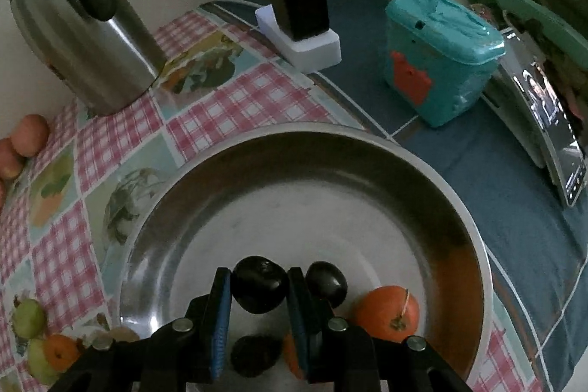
Q: Jaw opening for the dark plum-like fruit at 259,288, in millimeters? No need to be exact.
A: Roughly 27 millimeters.
Q: What's the range from the camera to the steel bowl at 446,213, in millimeters? No need to be exact.
A: Roughly 124 millimeters.
Q: In this picture, how far from the camera is the larger orange at 386,312, in millimeters? No need to be exact.
A: Roughly 114 millimeters.
